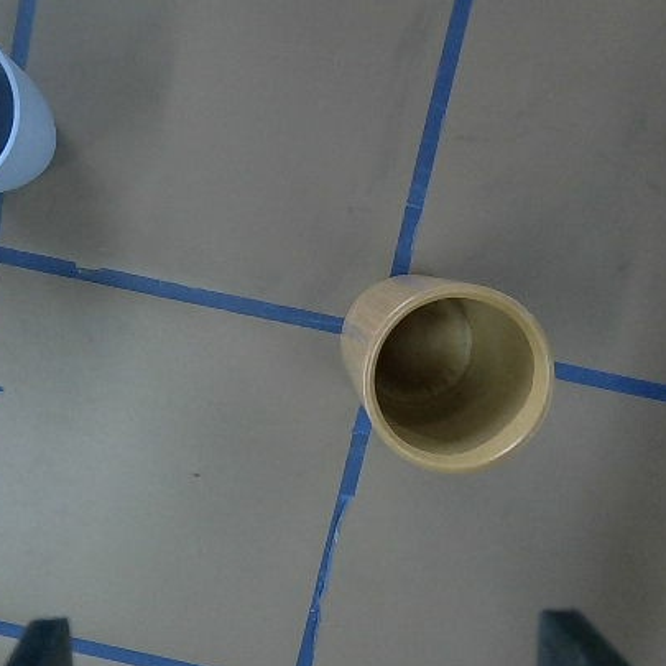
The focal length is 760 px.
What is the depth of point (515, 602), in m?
0.473
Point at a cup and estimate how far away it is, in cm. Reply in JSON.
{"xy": [446, 359], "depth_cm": 44.0}
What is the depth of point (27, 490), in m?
0.481
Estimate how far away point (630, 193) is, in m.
0.432
